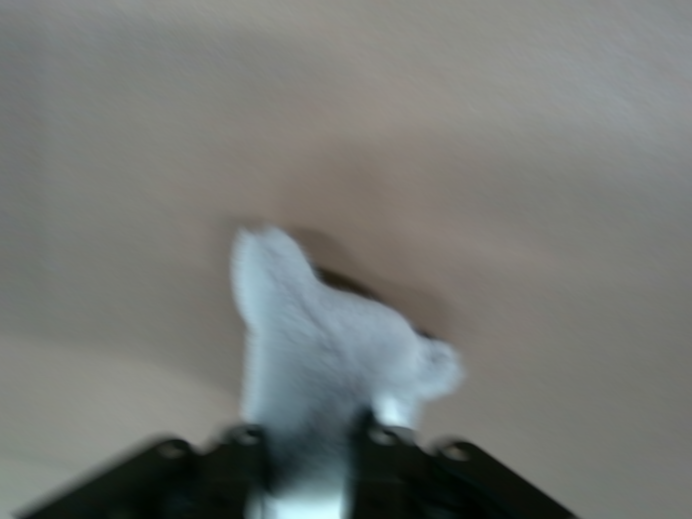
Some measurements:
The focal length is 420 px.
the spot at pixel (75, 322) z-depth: 19.2 cm
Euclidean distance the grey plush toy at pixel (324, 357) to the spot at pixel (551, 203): 10.0 cm
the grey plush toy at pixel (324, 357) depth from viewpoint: 13.6 cm
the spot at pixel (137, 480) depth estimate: 10.1 cm
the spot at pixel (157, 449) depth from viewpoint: 11.1 cm
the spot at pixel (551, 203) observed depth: 15.4 cm
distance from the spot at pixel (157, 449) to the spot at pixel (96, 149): 11.4 cm
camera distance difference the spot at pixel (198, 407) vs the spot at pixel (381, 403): 6.6 cm
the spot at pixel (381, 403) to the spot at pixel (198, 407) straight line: 11.1 cm
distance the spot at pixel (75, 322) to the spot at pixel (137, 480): 12.1 cm
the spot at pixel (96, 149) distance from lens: 15.8 cm
